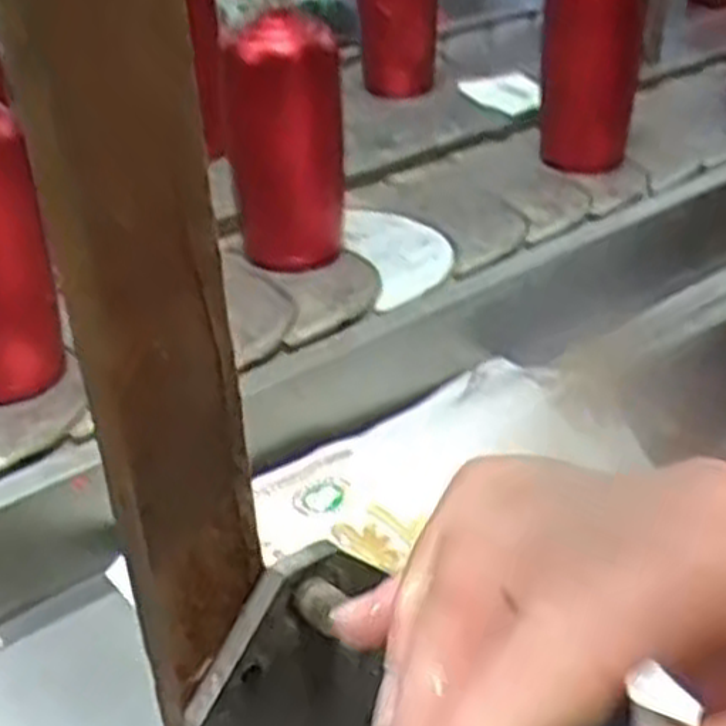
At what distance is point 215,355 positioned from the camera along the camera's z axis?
0.305 metres

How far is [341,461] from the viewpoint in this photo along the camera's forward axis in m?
0.621

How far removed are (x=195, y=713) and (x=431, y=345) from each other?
421 mm

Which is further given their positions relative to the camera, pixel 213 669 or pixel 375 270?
pixel 375 270

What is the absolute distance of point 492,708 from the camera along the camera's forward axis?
0.156 metres

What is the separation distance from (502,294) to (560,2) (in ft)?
0.883

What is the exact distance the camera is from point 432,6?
103.2 centimetres

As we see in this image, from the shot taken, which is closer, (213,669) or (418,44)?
(213,669)

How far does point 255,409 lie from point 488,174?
0.370 meters

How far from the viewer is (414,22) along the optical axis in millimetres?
1026

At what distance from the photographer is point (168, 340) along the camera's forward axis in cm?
29.2

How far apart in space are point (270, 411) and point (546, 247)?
0.276m

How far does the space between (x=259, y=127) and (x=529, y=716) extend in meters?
0.628

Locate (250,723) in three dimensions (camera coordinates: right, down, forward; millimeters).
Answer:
(-38, 122, 352)

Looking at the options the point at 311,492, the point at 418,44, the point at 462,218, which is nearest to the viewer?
the point at 311,492

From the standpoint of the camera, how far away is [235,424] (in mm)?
317

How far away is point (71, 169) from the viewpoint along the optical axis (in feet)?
0.859

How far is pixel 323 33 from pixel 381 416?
0.252 meters

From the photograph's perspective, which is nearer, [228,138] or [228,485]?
[228,485]

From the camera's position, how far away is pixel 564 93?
0.911 m

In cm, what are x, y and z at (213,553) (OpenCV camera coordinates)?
(-4.7, 6.0, 33.1)

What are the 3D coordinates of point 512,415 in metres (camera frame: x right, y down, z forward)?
(0.093, 0.033, 0.654)

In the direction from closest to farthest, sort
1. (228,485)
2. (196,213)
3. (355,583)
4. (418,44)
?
(196,213) < (228,485) < (355,583) < (418,44)
